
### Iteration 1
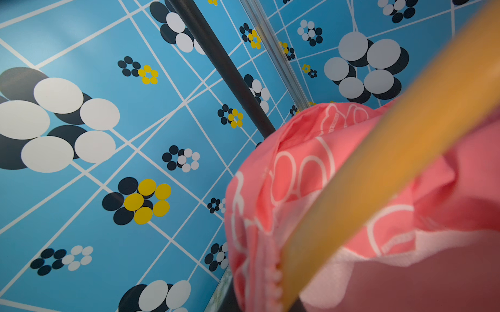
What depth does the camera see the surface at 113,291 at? Roughly 38.7 centimeters.
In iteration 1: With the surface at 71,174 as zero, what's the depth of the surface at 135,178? Roughly 6.1 centimeters.
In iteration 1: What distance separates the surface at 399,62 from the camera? Roughly 46.3 centimeters.

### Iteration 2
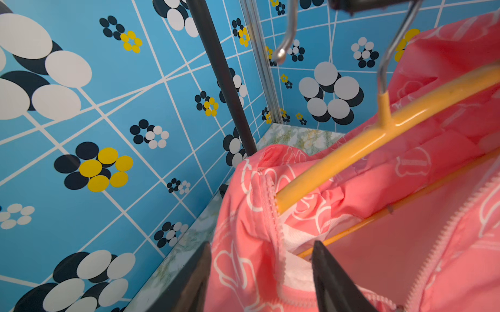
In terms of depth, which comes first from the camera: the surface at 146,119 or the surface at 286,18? The surface at 146,119.

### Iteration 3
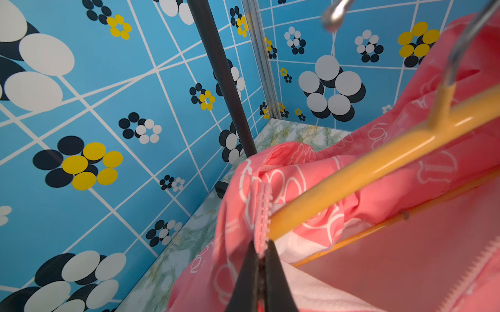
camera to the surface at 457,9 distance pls Roughly 33.8 centimeters.
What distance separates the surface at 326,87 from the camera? Roughly 60.8 centimeters.
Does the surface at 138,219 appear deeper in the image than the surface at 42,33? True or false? True.
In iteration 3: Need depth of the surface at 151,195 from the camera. Roughly 48.9 centimeters.
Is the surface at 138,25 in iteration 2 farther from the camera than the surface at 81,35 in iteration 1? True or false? True.
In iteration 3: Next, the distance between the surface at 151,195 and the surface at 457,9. Roughly 78.9 centimeters.
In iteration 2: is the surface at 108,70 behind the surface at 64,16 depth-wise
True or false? True.
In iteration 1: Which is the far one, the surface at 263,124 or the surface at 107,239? The surface at 107,239.
